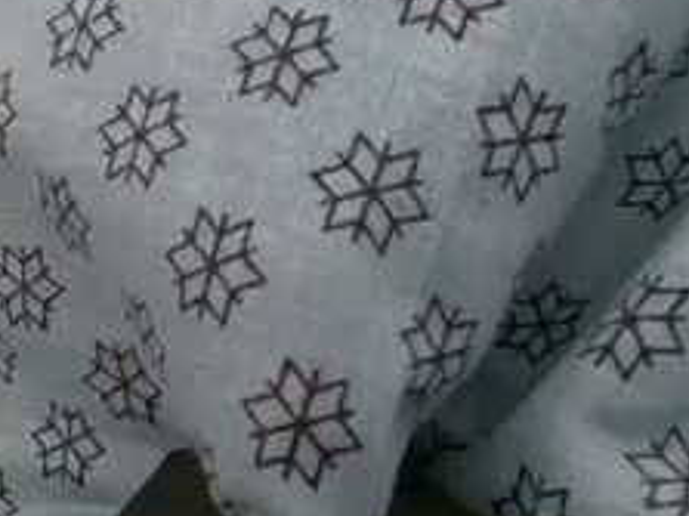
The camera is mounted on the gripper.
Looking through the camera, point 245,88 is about 3.6 inches away.
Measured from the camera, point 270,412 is 3.3 inches away.
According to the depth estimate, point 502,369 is 3.8 inches from the camera.
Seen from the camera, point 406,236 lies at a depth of 3.4 inches.
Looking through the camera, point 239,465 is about 3.3 inches away.
